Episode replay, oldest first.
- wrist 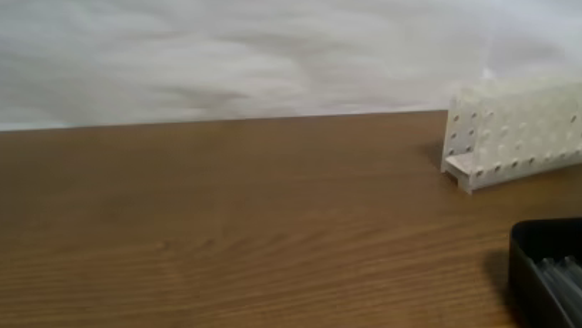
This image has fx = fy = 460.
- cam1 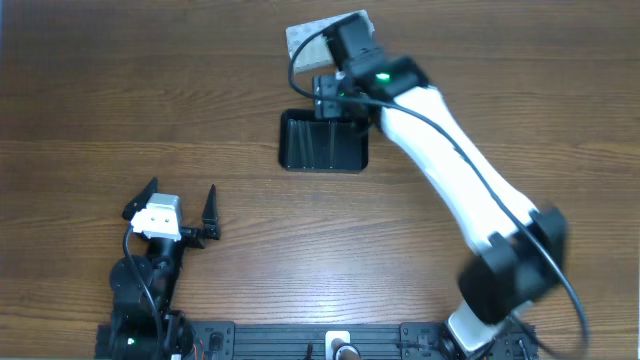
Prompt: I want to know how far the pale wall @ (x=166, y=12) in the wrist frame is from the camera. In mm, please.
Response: around 574 mm

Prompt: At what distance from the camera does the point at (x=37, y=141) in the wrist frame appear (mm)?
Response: around 602 mm

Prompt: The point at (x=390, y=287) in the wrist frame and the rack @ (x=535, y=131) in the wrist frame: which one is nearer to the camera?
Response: the point at (x=390, y=287) in the wrist frame

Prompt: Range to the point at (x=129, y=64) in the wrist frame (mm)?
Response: around 603 mm

